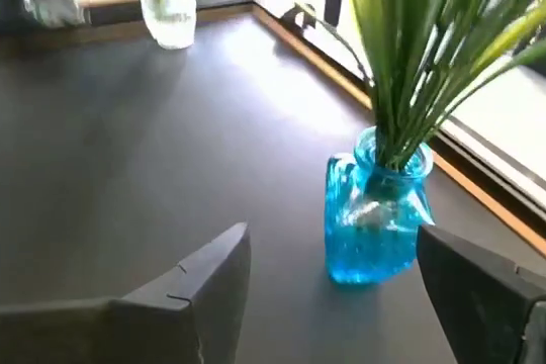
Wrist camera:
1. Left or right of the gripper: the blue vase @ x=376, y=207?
right
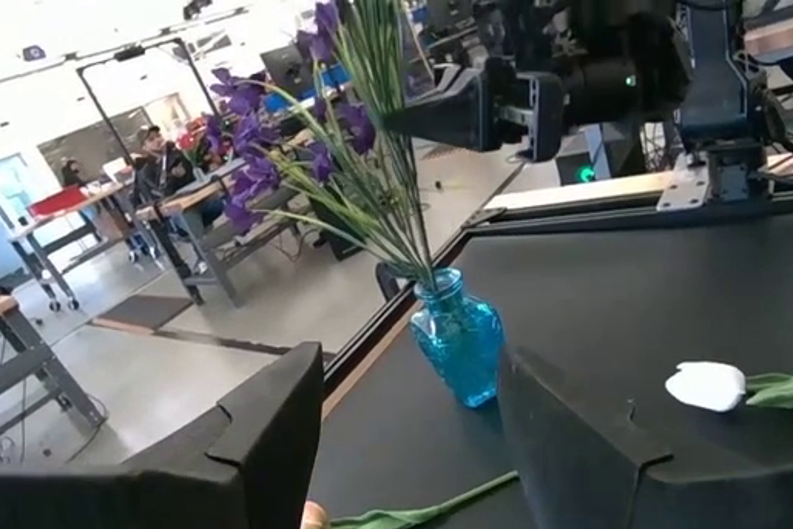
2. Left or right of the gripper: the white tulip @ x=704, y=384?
right
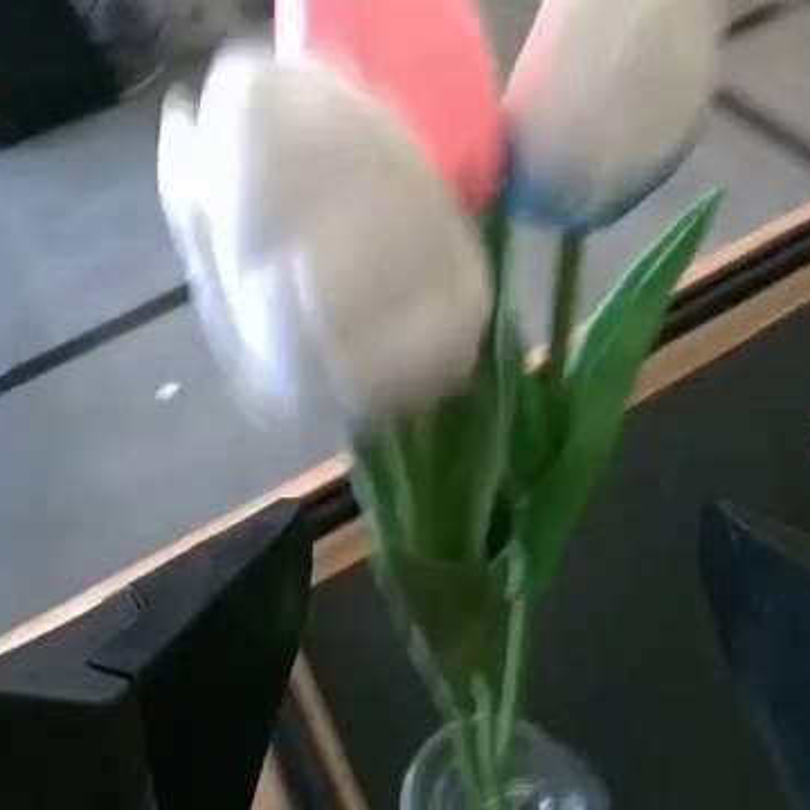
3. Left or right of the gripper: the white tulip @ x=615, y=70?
right
